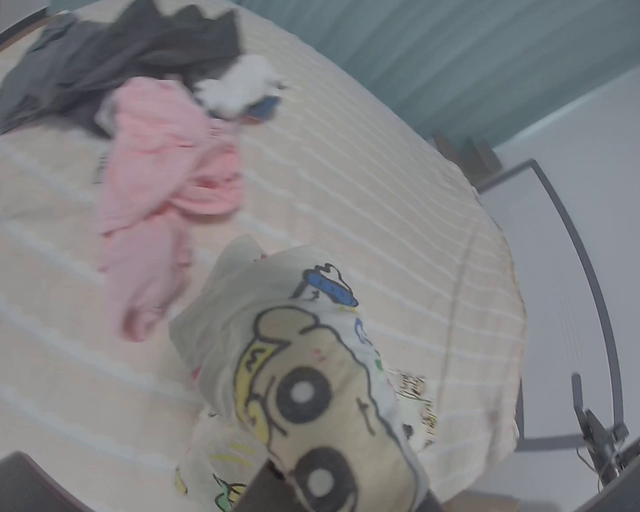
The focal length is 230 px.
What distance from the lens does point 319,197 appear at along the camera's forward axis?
42.6 centimetres

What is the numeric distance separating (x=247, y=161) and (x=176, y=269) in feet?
0.750

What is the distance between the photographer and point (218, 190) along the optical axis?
274 mm

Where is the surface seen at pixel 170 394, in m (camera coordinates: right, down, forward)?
(-0.156, 0.139, 0.189)

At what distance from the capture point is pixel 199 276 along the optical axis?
257 mm

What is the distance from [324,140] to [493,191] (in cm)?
124.9

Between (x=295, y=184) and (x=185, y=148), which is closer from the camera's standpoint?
(x=185, y=148)

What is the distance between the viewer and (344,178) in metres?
0.501

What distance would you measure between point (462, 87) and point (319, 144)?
4.013 ft

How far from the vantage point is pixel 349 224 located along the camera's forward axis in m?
0.445

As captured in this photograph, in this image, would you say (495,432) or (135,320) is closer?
(135,320)

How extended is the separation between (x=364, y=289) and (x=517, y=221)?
3.852 feet

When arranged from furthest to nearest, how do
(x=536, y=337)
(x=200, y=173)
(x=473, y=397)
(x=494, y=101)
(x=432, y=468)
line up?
(x=494, y=101) → (x=536, y=337) → (x=473, y=397) → (x=432, y=468) → (x=200, y=173)

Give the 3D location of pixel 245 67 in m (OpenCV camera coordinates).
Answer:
(-0.117, -0.291, 0.291)

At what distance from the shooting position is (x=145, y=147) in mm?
192

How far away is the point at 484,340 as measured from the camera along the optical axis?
0.564 m

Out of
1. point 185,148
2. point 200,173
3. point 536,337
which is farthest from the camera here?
point 536,337

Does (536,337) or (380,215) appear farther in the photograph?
(536,337)

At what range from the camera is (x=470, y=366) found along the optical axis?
0.505 meters

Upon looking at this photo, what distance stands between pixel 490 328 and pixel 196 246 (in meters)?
0.790

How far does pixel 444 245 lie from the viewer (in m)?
0.673

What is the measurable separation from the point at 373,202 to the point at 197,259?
402mm

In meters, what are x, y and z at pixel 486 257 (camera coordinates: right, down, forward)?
(0.611, -0.001, 0.723)
